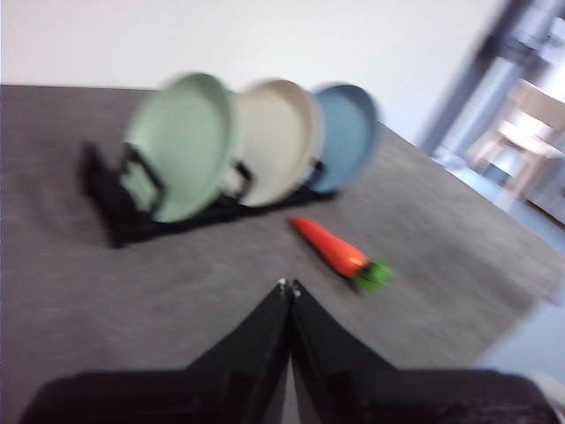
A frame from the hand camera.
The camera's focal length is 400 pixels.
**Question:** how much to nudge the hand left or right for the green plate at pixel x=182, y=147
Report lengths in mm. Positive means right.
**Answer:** -143

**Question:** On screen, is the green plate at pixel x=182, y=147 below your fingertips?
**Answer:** no

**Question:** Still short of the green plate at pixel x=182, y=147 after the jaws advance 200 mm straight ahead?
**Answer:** yes

